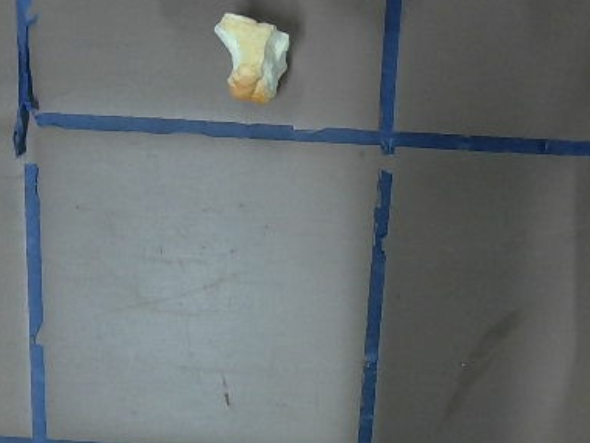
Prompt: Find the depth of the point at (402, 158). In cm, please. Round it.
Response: around 47 cm

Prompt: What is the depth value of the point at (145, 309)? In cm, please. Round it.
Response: around 50 cm

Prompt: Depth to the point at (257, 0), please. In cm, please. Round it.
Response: around 46 cm

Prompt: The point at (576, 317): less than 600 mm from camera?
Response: yes

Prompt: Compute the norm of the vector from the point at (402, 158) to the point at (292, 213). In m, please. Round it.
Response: around 0.08 m

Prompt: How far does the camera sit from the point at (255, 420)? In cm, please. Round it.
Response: around 51 cm

